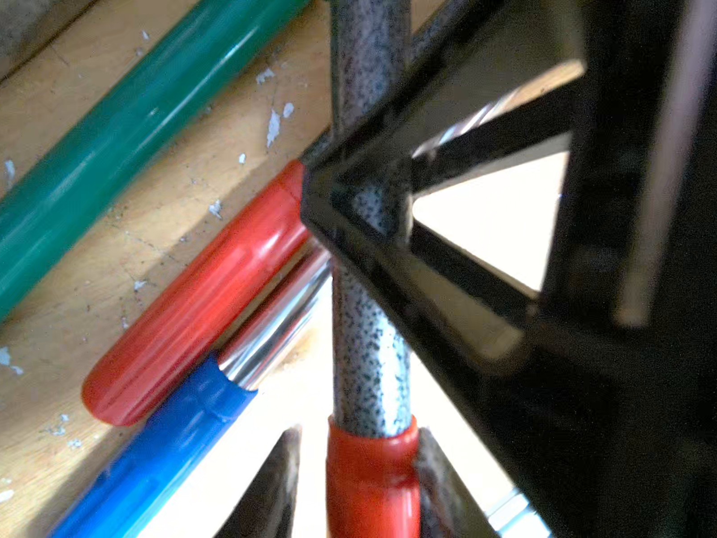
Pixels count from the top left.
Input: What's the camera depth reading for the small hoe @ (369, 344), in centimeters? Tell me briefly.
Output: The depth is 7.4 cm.
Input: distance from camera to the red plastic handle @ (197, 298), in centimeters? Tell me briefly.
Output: It's 10.9 cm away.
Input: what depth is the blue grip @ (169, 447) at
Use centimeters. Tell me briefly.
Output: About 11.1 cm from the camera.
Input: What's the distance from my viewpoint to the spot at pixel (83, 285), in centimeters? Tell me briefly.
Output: Approximately 11.7 cm.
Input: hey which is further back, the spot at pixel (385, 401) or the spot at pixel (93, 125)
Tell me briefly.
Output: The spot at pixel (93, 125), I'd say.
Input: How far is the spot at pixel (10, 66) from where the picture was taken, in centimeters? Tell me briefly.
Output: Depth: 9.7 cm.
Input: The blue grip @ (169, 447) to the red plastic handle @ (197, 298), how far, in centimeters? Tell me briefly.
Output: About 5.5 cm.
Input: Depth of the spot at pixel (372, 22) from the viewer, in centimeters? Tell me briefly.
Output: I'd estimate 7.3 cm.
